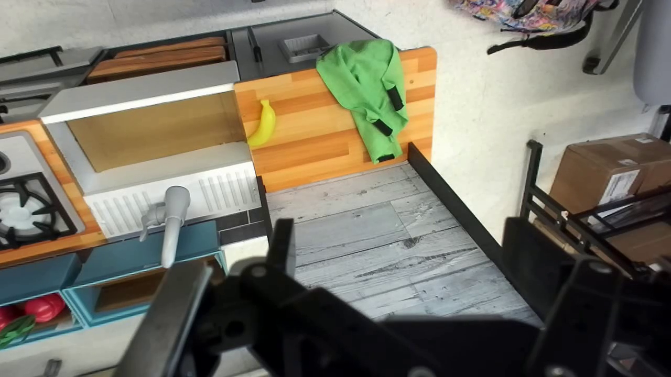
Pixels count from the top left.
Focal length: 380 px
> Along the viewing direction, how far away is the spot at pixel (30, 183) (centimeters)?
67.6 cm
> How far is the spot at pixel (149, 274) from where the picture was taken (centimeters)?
76.4 cm
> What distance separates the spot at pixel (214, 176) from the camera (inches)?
30.5 in
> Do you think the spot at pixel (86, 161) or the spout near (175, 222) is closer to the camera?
The spout near (175, 222)
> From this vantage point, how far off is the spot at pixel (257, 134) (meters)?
0.725 m
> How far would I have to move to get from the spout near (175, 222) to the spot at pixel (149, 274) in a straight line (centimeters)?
17.5 cm
